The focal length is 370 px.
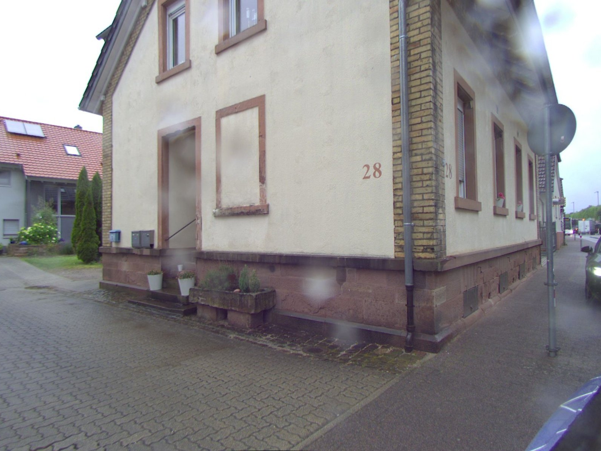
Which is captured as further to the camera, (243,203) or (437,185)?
(243,203)

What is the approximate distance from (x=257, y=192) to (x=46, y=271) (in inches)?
483

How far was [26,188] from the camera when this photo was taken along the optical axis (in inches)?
949

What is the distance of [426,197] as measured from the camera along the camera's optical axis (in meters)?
4.83

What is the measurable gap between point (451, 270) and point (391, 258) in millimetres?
877

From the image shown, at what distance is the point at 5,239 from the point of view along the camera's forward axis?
23.3m

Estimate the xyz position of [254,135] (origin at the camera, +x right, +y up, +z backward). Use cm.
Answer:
(-84, 158, -676)

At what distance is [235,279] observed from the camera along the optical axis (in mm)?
6846

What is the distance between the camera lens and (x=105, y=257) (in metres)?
10.2

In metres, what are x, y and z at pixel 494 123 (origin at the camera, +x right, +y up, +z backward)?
(3.93, 2.00, -7.89)

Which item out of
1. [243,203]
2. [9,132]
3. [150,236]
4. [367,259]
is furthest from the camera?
[9,132]

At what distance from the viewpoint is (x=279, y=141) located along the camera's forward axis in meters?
6.41

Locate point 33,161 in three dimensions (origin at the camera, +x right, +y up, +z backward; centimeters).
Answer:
(-1824, 421, -2416)

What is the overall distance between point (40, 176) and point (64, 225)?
362 cm

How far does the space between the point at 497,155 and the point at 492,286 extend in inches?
128

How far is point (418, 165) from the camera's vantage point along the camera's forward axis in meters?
4.91

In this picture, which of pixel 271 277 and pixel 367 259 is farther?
pixel 271 277

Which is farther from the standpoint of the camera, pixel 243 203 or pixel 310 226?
pixel 243 203

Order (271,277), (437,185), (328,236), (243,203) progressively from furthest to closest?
(243,203) → (271,277) → (328,236) → (437,185)

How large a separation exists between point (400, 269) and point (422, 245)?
0.43 metres

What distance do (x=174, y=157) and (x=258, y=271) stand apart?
13.2ft

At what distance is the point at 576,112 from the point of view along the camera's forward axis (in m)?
4.46

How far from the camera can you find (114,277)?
9.85 meters
